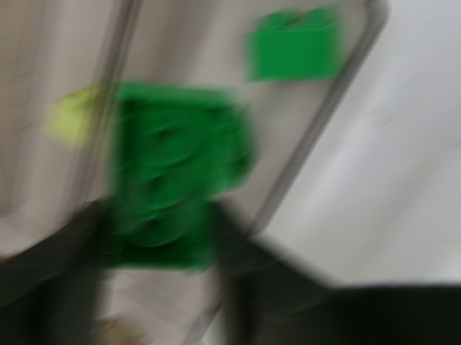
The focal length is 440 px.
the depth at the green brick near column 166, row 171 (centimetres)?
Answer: About 12.5 cm
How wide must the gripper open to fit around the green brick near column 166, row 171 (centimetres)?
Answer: About 3.0 cm
